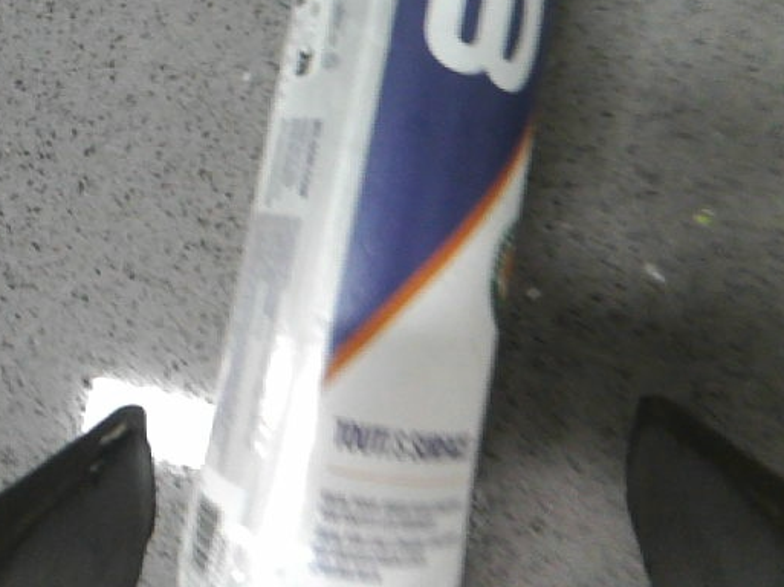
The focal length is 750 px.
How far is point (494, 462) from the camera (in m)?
0.24
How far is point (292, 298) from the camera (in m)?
0.18
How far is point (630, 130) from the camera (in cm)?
24.6
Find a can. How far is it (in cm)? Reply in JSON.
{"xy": [326, 529], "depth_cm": 17.7}
